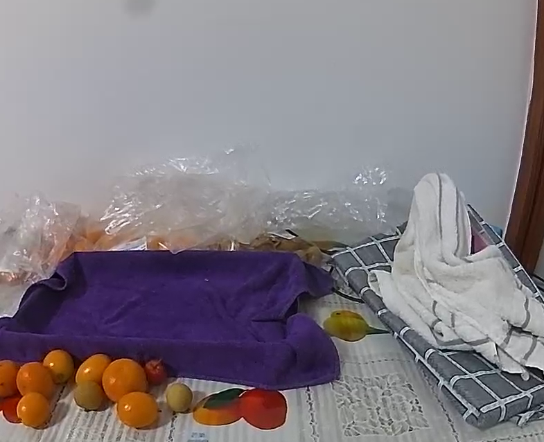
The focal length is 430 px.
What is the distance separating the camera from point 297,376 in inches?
14.75

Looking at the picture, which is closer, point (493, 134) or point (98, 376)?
point (98, 376)

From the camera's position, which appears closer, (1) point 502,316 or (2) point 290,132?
(1) point 502,316

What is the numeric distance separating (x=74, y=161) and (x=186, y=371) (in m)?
0.439

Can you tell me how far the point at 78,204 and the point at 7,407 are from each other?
0.398m

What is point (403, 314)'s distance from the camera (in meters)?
0.430

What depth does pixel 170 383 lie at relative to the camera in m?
0.377

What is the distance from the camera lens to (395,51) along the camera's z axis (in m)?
0.595

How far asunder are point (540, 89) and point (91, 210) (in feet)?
2.465

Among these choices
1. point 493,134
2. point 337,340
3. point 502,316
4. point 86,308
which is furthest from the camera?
point 493,134

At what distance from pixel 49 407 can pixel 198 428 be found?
0.476ft

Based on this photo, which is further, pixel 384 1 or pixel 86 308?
pixel 384 1

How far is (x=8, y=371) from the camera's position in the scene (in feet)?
1.151

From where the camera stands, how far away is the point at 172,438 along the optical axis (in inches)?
12.32

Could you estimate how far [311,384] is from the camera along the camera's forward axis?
372mm

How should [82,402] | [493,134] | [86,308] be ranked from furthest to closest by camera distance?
[493,134] > [86,308] > [82,402]

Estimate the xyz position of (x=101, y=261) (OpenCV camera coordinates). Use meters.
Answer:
(-0.241, 0.048, 0.571)

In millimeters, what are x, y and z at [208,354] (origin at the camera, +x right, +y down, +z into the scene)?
(-60, 122, 379)

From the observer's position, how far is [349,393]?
1.186 ft

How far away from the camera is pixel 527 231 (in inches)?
25.71

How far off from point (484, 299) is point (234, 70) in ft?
1.501

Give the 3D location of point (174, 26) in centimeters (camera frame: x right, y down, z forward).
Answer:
(-14.2, -29.8, 58.3)

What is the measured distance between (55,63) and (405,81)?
53.7cm
